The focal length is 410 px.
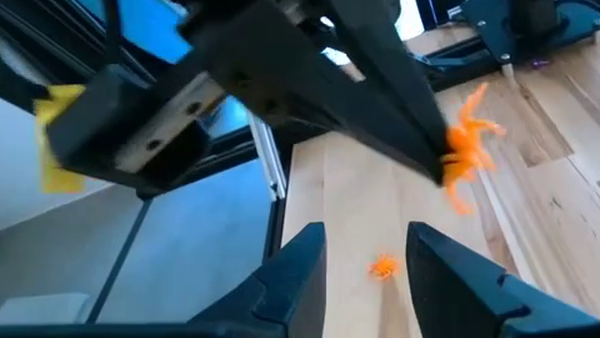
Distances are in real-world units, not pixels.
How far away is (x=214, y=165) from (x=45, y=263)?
2.409 meters

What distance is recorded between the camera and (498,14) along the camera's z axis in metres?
0.545

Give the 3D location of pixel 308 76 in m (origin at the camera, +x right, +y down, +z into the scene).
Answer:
(0.003, -0.029, 0.127)

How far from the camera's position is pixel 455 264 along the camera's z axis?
7.6 cm

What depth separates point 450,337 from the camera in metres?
0.074

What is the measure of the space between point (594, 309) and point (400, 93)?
255 mm

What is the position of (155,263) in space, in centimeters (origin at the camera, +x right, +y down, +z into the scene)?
(-68.1, 44.9, 198.5)

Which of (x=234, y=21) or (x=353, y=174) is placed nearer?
(x=234, y=21)

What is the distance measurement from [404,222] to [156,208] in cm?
219.2

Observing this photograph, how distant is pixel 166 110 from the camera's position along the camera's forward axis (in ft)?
0.491

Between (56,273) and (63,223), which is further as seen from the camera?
(63,223)

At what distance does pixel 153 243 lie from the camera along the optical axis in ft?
6.985

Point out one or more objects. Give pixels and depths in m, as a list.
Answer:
- spider (465, 149): 0.113 m

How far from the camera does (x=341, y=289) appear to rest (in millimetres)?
378

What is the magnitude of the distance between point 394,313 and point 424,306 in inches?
10.58

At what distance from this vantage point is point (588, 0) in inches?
18.28

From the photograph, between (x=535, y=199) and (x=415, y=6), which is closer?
(x=535, y=199)

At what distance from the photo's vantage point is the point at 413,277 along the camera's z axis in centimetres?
9.7
